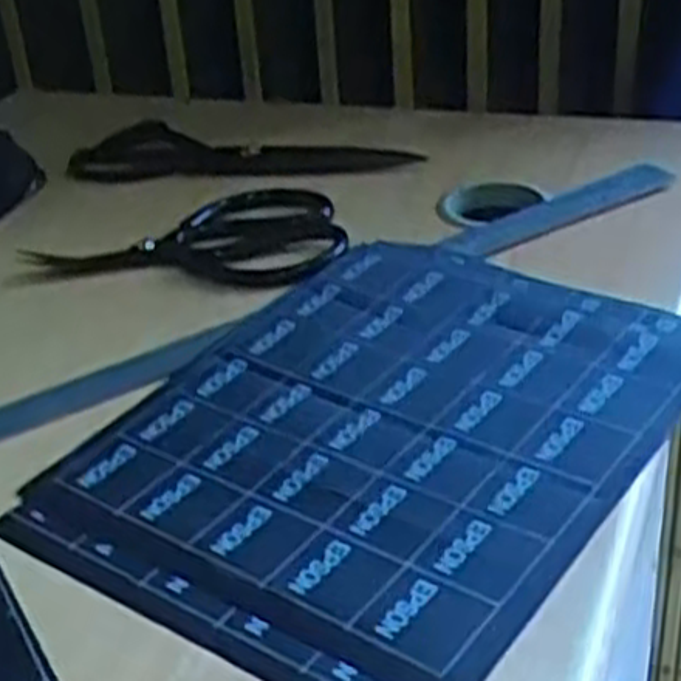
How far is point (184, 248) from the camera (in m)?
0.677
